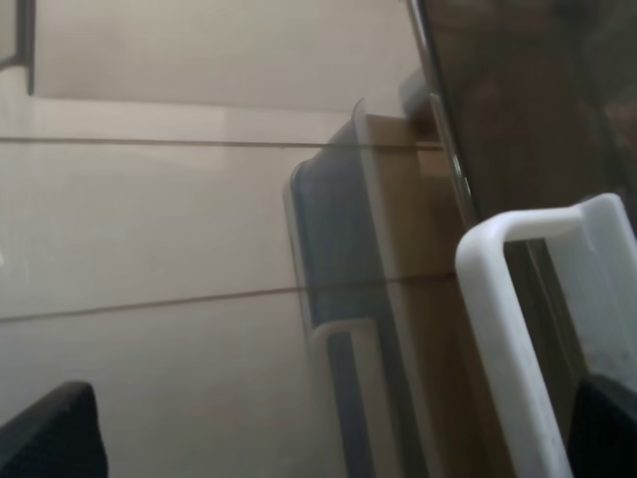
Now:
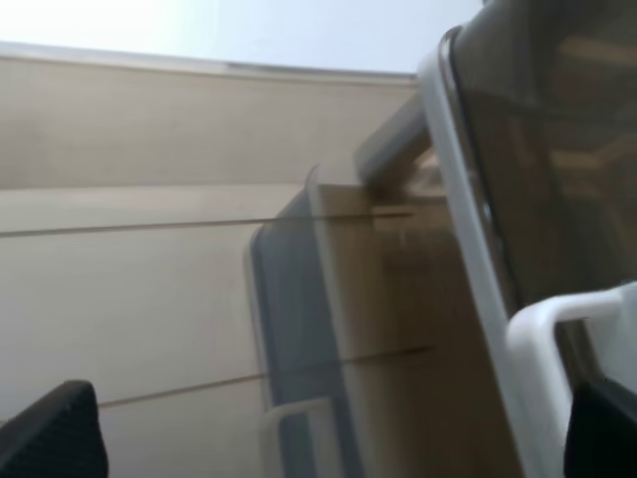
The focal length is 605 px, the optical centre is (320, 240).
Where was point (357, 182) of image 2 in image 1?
[402, 115]
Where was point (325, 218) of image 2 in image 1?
[372, 147]
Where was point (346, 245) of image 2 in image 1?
[391, 173]
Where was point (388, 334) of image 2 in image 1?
[430, 257]
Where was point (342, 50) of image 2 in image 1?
out of view
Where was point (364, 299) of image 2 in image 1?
[408, 224]
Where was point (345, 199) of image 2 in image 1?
[391, 129]
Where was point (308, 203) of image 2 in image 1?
[354, 132]
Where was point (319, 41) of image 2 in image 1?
out of view
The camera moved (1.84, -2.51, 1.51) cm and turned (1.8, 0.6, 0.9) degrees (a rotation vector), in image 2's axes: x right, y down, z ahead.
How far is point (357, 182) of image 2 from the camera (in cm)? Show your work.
Match in image 1: (402, 115)
Lens distortion: small
With the camera's turn undone = (402, 115) rotated by (-1.8, -0.6, -0.9) degrees = (393, 134)
Disparity in y = 134 - 182 = -48 px
Pixels from centre = 134 - 240 = -106 px
Depth = (focal length * move down - pixels from centre * move ahead) / disparity = (605 * (-2.51) - (-106) * 1.51) / (-48) = (-1518.55 - (-160.06)) / (-48) = -1358.49 / (-48) = 28.3 cm
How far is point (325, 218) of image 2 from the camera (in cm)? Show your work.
Match in image 1: (372, 147)
Lens distortion: small
With the camera's turn undone = (372, 147) rotated by (-1.8, -0.6, -0.9) degrees = (364, 166)
Disparity in y = 166 - 218 = -52 px
Pixels from centre = 166 - 240 = -74 px
Depth = (focal length * move down - pixels from centre * move ahead) / disparity = (605 * (-2.51) - (-74) * 1.51) / (-52) = (-1518.55 - (-111.74)) / (-52) = -1406.81 / (-52) = 27.1 cm
